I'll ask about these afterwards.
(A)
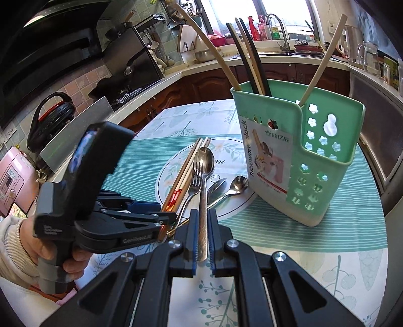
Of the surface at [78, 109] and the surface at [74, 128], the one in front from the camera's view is the surface at [74, 128].
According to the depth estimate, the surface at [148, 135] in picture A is 19 inches from the camera.
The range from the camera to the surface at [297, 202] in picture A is 6 inches.
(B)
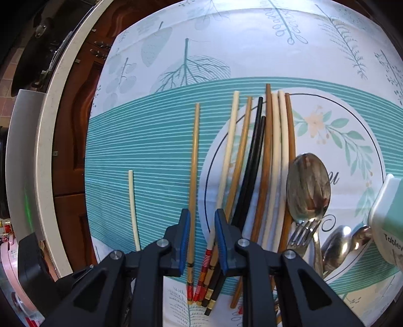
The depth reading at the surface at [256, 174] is 5 inches.
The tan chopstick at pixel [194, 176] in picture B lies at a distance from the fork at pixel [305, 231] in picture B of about 5 inches.
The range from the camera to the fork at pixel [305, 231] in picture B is 4 inches.
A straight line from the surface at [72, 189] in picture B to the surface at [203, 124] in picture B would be 14 inches long.
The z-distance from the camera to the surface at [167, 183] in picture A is 12 inches.
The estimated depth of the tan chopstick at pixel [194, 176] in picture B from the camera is 6 inches.
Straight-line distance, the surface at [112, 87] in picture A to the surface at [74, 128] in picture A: 16 inches.
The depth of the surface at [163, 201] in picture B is 7 inches.
